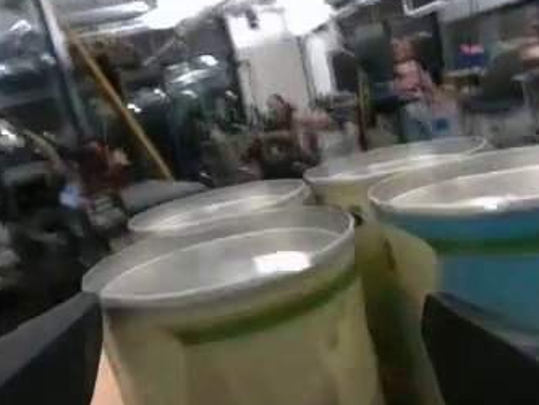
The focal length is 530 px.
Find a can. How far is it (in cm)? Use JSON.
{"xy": [241, 350], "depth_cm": 11.3}
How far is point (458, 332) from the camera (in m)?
0.094
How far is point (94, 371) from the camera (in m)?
0.100
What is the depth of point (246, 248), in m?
0.152
